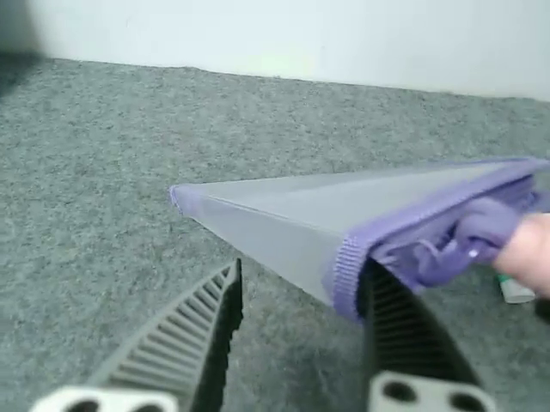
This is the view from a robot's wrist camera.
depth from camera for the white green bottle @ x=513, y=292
279 mm
